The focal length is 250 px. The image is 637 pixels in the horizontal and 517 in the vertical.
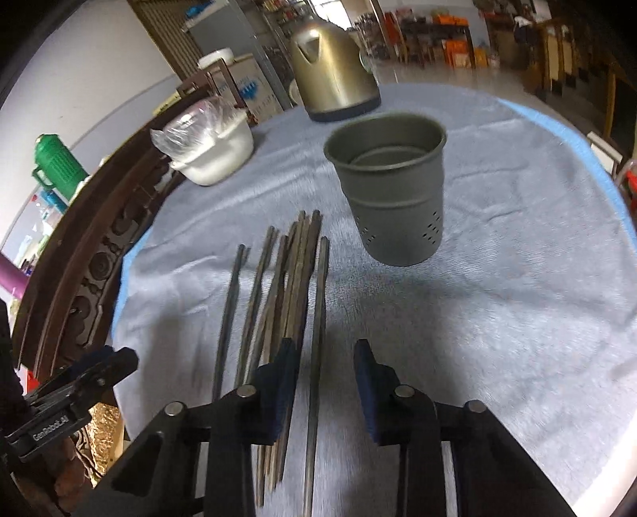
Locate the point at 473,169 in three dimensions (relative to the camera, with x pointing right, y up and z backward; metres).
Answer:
(0.174, 0.127, -0.219)

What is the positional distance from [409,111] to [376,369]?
431 millimetres

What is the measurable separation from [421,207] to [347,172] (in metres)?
0.050

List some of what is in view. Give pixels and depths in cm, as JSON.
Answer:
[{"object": "grey cloth", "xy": [498, 318], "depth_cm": 14.0}]

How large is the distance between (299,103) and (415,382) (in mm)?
2580

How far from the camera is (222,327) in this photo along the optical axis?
22.4 cm

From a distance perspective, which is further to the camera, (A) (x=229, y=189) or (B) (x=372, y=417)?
(A) (x=229, y=189)

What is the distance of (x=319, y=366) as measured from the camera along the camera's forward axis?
0.174 meters

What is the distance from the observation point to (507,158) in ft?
0.693

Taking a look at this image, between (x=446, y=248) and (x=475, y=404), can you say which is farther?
(x=446, y=248)

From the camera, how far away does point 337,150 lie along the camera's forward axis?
0.150m

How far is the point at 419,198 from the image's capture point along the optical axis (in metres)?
0.132

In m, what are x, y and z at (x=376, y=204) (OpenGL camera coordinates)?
(0.033, 0.046, -0.141)

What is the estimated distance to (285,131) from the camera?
1.450 ft

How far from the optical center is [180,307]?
26.5 cm

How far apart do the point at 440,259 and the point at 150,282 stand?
0.392 meters

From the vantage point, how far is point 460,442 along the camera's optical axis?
0.060 meters
